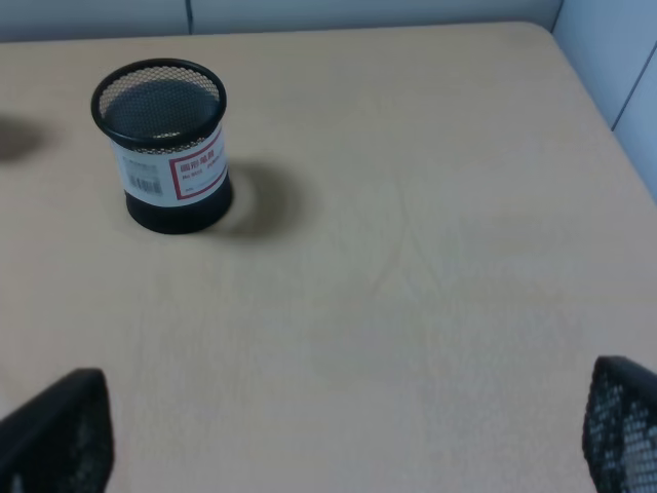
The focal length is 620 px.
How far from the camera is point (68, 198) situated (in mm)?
495

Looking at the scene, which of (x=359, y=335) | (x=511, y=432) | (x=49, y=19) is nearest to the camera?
(x=511, y=432)

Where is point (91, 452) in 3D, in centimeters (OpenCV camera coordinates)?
(-3.7, 3.2, 9.9)

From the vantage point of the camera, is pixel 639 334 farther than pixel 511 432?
Yes

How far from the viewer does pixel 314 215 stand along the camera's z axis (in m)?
0.499

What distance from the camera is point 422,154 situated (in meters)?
0.550

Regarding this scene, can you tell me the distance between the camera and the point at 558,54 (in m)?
0.656

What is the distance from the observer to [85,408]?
97 millimetres

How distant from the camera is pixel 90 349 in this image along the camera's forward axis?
0.414 metres

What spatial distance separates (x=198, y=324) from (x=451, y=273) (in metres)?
0.188

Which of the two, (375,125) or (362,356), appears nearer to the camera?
(362,356)

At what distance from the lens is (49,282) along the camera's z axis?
445 millimetres

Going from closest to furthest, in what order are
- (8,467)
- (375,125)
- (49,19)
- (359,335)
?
1. (8,467)
2. (359,335)
3. (375,125)
4. (49,19)

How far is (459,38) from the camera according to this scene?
66.3cm

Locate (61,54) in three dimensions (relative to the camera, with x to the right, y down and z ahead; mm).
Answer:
(-259, -185, 607)

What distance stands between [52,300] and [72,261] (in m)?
0.034

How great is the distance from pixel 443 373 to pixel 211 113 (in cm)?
24.2

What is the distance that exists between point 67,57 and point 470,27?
41.3cm

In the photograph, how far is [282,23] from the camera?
2.159ft

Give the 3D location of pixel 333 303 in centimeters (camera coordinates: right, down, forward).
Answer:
(0.2, 4.0, 44.7)

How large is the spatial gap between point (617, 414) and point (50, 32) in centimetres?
66.9

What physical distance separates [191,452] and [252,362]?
68 millimetres
